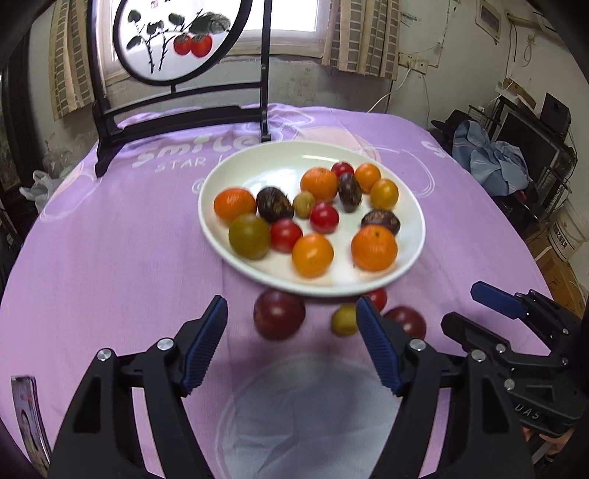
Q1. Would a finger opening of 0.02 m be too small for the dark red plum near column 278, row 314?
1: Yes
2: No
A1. 1: Yes

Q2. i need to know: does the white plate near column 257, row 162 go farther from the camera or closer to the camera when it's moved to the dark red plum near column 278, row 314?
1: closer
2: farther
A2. 1: closer

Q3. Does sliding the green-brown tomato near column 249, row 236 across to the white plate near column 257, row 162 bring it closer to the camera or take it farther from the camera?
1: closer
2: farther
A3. 2: farther

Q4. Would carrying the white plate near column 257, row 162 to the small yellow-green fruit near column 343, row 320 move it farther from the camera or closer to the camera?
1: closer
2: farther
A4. 1: closer

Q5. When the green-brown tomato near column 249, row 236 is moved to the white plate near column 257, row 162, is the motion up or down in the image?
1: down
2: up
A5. 2: up

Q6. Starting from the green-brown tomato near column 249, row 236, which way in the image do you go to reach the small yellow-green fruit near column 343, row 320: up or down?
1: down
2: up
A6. 1: down

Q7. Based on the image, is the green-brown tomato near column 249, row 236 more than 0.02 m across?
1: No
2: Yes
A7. 2: Yes

